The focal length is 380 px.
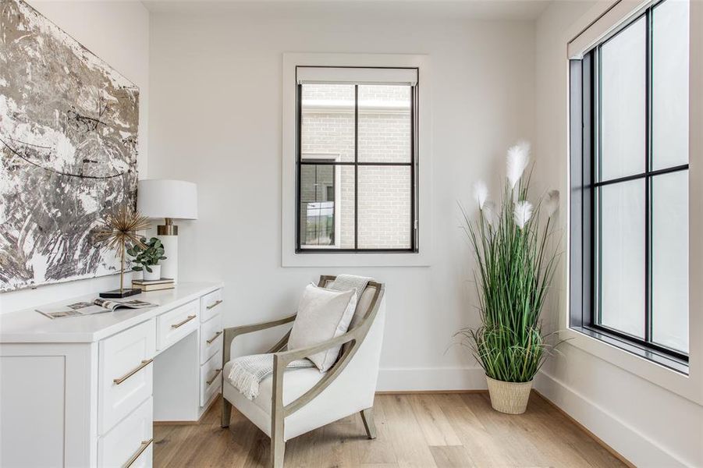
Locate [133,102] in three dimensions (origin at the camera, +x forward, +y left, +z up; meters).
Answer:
(2.42, 1.40, 0.84)

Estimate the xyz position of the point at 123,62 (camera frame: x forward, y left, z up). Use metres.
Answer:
(2.34, 1.42, 1.07)

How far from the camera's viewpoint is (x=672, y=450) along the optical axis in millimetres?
1619

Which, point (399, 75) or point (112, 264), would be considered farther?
point (399, 75)

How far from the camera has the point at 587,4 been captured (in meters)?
2.20

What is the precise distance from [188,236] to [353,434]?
168 cm

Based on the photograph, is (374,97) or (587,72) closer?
(587,72)

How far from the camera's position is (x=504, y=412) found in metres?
2.37

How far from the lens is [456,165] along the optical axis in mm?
2717

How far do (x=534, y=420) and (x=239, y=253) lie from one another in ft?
7.12

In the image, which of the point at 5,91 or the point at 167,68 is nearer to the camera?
the point at 5,91

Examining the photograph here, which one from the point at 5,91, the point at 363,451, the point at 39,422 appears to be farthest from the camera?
the point at 363,451

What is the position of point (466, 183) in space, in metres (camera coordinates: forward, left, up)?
(2.72, -0.83, 0.36)

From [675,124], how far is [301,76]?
7.04 feet

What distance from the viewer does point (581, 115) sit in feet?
7.65

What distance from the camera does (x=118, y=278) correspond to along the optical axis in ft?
7.50

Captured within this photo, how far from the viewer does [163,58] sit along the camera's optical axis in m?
2.64

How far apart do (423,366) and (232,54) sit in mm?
2588

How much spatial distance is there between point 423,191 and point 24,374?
2280 millimetres

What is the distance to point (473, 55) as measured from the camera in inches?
107

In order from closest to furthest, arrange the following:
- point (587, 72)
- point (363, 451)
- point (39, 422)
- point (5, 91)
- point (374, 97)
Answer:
1. point (39, 422)
2. point (5, 91)
3. point (363, 451)
4. point (587, 72)
5. point (374, 97)

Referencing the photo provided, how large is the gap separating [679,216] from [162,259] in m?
2.72

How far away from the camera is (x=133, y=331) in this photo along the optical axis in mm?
1470
